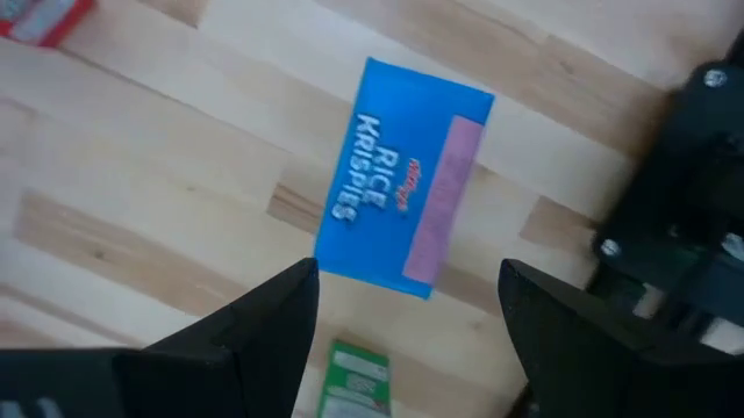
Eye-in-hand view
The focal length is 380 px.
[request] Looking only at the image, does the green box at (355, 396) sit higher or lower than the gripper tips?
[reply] lower
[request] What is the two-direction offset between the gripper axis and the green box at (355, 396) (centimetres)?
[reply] left: 2.3 centimetres, down: 12.5 centimetres
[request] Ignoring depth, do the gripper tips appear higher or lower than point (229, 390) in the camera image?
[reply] higher
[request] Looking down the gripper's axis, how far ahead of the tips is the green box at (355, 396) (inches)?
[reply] 2.9 inches
